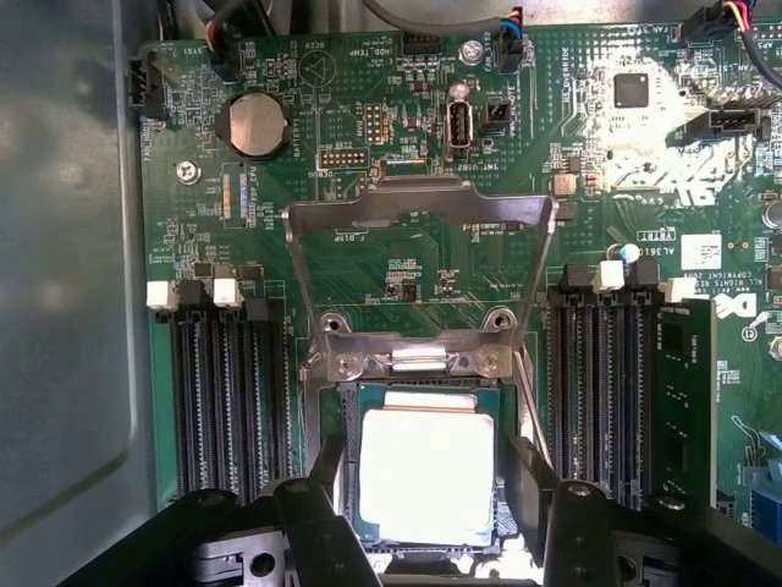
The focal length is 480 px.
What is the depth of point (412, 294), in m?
0.16
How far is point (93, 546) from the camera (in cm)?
13.8
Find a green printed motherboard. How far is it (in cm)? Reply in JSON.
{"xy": [403, 263], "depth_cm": 16.2}
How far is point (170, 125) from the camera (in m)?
0.16
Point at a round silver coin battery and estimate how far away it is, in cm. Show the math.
Location: (252, 124)
Edge pixels: (227, 100), (281, 147)
Apparent size = sqrt((281 - 227)**2 + (147 - 100)**2) = 72 px
Physical size ~ 2.4 cm
Distance from the camera = focal length * physical size / apparent size = 480 * 2.4 / 72 = 16.0 cm
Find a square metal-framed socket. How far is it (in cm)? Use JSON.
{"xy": [422, 360], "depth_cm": 15.7}
